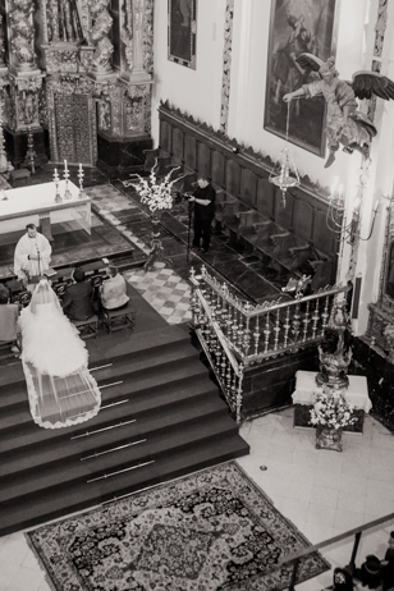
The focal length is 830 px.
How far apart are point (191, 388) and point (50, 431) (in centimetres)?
212

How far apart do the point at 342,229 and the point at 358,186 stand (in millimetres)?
850

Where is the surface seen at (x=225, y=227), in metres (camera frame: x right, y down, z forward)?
(0.55, -1.32, 15.91)

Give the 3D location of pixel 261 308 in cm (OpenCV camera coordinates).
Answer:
(91, 18, 1187)

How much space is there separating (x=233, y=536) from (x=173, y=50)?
36.6 feet

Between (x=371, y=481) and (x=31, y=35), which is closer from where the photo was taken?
(x=371, y=481)

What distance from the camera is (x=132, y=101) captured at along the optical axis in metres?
18.7

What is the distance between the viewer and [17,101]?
18894 mm

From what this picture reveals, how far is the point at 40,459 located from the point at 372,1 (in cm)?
740

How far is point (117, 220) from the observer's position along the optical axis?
1679 cm

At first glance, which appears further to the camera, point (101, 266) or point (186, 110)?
point (186, 110)

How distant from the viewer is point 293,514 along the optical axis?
414 inches

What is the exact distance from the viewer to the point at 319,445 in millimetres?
11641

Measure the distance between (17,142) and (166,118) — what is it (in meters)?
3.70

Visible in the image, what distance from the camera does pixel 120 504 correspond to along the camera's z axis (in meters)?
10.6

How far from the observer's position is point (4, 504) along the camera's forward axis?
10.2 meters

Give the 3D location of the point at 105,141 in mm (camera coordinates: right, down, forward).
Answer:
(-2152, -3629, 19184)

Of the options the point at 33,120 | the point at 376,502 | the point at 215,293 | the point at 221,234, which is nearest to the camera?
the point at 376,502

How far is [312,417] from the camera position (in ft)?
38.5

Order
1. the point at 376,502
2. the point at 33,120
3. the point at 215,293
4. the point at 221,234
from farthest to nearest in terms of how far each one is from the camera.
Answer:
1. the point at 33,120
2. the point at 221,234
3. the point at 215,293
4. the point at 376,502

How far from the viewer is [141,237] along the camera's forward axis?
16113 millimetres

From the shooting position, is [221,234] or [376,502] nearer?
[376,502]

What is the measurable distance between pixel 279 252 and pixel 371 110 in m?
3.74
